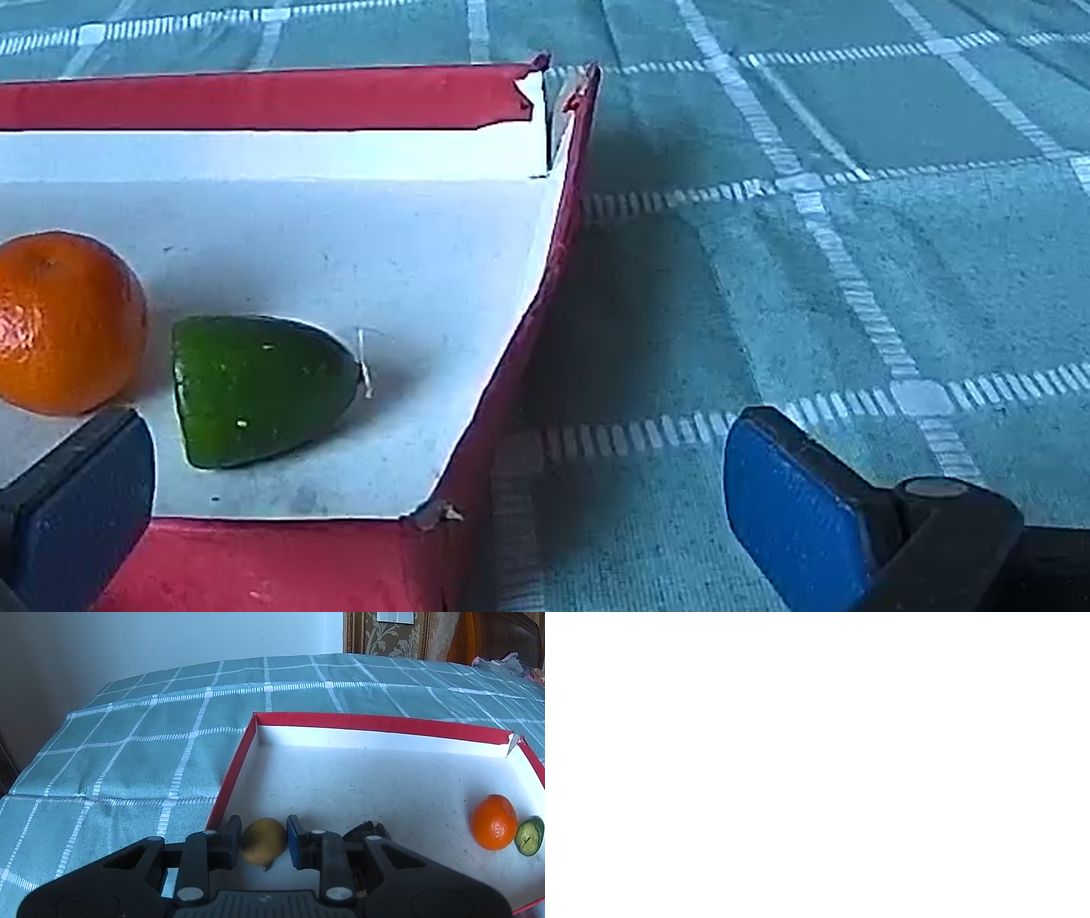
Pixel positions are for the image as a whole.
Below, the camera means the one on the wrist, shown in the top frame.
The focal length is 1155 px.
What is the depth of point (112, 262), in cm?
25.6
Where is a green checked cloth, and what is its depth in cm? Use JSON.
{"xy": [1066, 280], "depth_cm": 26.3}
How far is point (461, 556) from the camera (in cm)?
18.3
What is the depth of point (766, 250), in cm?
29.5
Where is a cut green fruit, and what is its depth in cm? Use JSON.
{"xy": [254, 387], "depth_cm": 22.5}
